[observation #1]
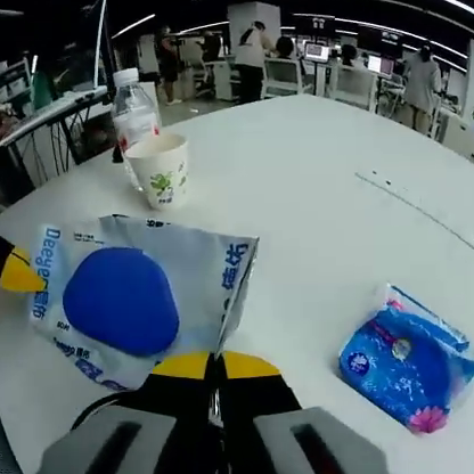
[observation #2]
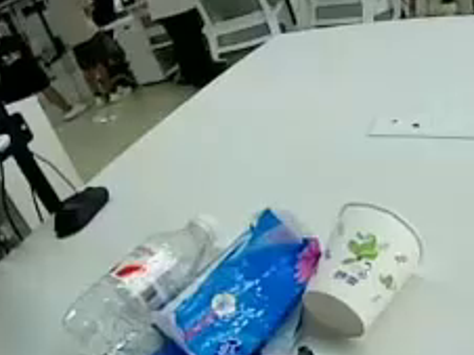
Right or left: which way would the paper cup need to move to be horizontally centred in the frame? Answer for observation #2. left
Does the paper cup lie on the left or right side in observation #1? left
